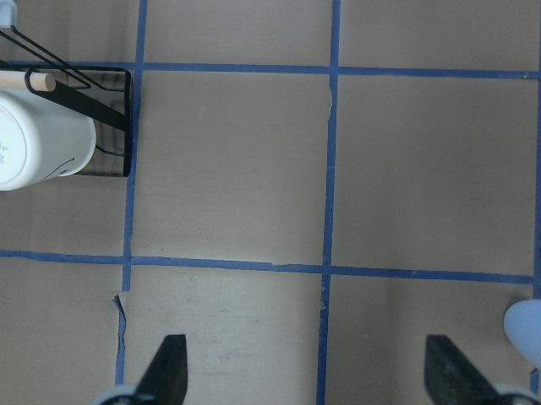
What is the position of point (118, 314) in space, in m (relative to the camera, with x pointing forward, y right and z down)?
(0.476, -0.187, 0.134)

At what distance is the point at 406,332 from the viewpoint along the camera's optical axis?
1.501 ft

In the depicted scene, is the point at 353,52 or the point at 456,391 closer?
the point at 456,391

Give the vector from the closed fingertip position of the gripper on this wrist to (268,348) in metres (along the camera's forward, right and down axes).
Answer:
(0.305, -0.018, 0.114)

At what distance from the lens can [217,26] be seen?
483 millimetres

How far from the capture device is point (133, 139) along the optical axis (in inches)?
19.04

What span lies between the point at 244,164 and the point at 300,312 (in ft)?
0.620

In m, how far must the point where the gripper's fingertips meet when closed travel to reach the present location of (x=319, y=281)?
0.309

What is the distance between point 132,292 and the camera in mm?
476

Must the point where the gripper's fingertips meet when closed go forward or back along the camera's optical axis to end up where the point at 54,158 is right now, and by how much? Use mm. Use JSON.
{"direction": "forward", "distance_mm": 194}

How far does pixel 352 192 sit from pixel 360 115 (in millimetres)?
94

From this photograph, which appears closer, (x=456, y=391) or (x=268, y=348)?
(x=456, y=391)

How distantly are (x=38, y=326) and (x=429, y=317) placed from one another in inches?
18.59

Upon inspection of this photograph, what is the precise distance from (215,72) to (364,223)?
0.845 ft

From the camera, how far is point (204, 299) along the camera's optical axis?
1.546 feet

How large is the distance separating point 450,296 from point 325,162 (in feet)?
0.703

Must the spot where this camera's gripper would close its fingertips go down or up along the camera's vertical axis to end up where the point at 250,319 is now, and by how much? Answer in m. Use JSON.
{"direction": "down", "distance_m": 0.080}

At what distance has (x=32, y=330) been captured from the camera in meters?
0.481

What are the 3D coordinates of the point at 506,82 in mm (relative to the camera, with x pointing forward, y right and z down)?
(462, 277, -144)

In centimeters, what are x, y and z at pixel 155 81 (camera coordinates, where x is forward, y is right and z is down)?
(48.5, -14.4, -15.2)

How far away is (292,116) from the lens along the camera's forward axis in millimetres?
474

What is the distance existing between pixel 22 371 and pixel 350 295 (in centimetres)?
41.2

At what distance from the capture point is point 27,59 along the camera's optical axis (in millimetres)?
494

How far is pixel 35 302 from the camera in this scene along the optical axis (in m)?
0.482

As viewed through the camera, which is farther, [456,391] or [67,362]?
[67,362]
